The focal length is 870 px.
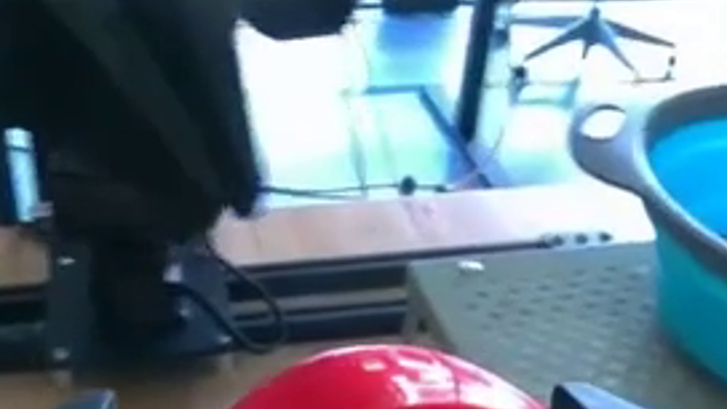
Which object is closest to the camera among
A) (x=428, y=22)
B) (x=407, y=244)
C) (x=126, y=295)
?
(x=126, y=295)

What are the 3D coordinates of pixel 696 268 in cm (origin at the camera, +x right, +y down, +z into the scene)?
(12.6, 2.5, 34.6)

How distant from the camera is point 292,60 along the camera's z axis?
333.9 centimetres

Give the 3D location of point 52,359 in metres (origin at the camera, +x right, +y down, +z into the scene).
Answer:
(-0.202, 0.100, 0.535)

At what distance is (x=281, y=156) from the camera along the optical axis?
265.1cm

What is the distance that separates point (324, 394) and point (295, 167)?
253.9cm

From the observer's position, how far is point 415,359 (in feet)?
0.282

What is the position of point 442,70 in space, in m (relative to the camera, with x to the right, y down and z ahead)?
(0.277, -0.488, 3.278)

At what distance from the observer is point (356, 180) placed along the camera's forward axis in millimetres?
2556

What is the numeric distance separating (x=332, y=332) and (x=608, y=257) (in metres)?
0.231

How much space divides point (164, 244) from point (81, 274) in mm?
85

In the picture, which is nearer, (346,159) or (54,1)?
(54,1)

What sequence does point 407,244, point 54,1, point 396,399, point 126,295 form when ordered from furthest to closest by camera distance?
point 407,244 → point 126,295 → point 54,1 → point 396,399

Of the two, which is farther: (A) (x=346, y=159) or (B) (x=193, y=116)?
(A) (x=346, y=159)

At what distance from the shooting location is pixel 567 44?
3.528m

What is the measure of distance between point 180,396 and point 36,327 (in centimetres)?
11.4

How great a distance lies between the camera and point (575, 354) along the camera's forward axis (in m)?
0.382

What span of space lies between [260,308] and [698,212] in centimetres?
30.6

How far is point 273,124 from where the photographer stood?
284.2 centimetres

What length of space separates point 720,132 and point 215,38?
311 millimetres

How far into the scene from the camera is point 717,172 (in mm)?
440

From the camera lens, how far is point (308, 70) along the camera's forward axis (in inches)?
127.43
